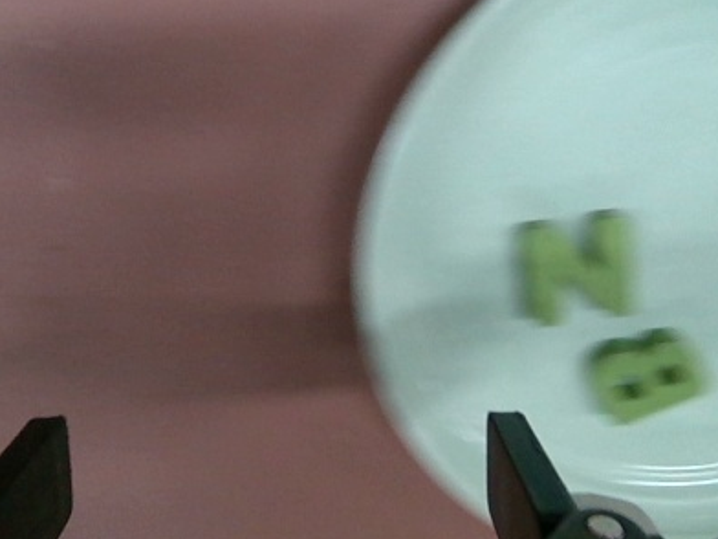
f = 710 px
What would it take, sideways and vertically, for the arm to point at the pale green plate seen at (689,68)?
Answer:
4.4 in right / 3.3 in up
what's the forward distance to the pale green plate from the fingertips along the approach axis
Answer:
1.6 in
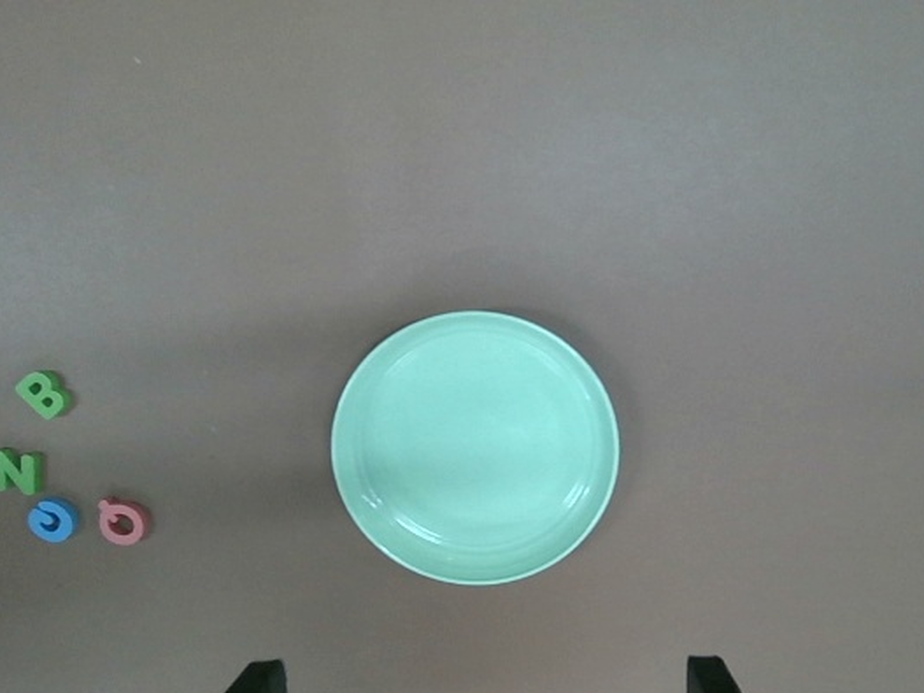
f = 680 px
What would it take, sideways and vertically, for the arm to point at the pale green plate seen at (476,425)?
Answer:
1.0 in left / 0.8 in up
what's the forward distance to the pale green plate from the fingertips along the approach axis
Answer:
12.9 in
